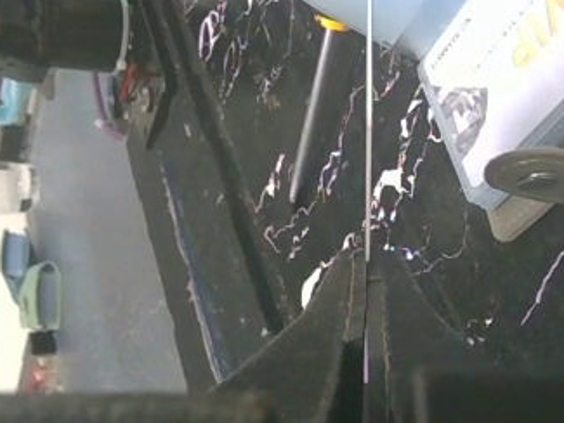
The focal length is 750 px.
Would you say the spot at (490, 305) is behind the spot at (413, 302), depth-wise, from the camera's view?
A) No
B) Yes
B

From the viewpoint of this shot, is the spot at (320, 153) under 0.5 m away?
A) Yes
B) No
A

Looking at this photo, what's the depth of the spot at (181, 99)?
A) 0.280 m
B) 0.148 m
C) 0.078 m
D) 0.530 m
D

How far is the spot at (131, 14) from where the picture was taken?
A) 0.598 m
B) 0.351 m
A

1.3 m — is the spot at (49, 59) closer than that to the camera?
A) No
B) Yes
B

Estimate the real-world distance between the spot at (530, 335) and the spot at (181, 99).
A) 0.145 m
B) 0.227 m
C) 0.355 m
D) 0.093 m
C

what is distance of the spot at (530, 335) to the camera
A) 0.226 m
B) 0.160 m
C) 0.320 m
A

